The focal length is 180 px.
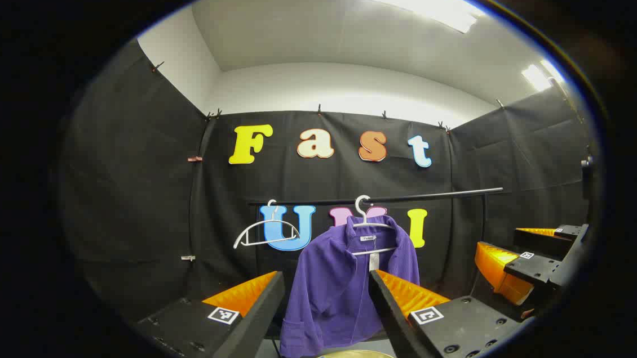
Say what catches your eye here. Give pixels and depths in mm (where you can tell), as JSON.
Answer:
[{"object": "empty white hanger", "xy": [265, 229]}, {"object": "black cloth wall", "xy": [135, 181]}, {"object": "thin dark rail", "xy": [417, 197], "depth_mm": 476}, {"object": "purple shirt", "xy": [332, 288], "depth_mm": 433}]

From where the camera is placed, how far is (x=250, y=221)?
1.05m

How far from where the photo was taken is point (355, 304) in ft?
1.59

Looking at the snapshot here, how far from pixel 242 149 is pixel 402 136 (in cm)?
125.8

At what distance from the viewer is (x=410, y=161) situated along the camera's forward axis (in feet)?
4.13

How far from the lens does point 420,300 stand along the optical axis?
80mm

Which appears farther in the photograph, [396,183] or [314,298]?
[396,183]

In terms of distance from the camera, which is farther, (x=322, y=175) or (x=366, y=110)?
(x=366, y=110)

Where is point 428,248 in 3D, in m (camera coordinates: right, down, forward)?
(0.786, 0.553, 1.021)

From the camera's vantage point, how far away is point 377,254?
1.742ft

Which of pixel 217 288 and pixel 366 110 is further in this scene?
pixel 366 110

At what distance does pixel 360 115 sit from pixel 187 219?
5.177ft

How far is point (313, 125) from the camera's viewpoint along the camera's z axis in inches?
52.57

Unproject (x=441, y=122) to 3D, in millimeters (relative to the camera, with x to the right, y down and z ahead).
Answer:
(1231, -685, 1445)

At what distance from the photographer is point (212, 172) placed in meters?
1.10

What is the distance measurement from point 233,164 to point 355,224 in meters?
0.97

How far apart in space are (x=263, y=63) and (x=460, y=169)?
2.88 m

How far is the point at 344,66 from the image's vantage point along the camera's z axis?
2.04 metres
